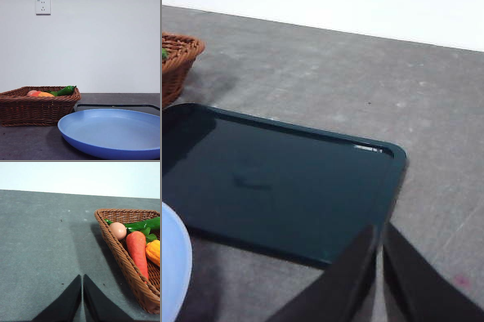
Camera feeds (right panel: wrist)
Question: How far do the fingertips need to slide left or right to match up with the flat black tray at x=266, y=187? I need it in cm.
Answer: I'd say 10 cm left.

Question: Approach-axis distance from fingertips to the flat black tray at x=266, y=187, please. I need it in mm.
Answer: About 180 mm, forward only.

